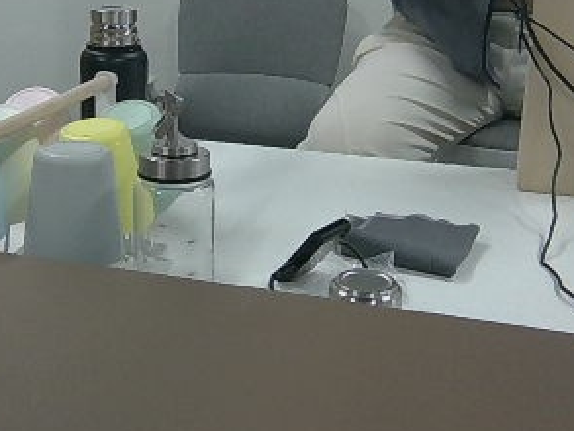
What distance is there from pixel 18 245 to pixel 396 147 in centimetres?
72.5

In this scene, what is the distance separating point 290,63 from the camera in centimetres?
230.7

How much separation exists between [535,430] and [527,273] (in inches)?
18.23

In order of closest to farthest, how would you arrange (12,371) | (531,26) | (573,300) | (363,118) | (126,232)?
(12,371) → (126,232) → (573,300) → (531,26) → (363,118)

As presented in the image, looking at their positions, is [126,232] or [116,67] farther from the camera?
[116,67]

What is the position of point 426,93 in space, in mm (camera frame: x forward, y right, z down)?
(1385, 210, -186)

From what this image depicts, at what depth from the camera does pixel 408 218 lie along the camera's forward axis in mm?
965

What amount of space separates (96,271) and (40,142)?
0.598 ft

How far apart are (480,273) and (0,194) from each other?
45.6 centimetres

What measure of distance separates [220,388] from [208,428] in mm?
34

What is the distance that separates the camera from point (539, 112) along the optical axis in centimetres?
109.8

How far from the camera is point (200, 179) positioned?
63.7cm

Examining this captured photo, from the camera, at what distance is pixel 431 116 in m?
1.377

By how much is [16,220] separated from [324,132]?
0.675 meters

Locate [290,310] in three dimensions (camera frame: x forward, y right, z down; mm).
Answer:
(552, 2, 56)

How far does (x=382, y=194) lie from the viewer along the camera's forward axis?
1097 mm

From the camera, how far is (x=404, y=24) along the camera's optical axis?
1520mm

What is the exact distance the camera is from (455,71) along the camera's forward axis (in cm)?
144.8

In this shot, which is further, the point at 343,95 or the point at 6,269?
the point at 343,95

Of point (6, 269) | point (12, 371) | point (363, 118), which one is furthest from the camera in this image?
point (363, 118)

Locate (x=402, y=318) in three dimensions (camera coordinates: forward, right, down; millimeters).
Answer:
(551, 68, 60)

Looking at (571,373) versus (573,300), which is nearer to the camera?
(571,373)

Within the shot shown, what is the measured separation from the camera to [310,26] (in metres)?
2.267
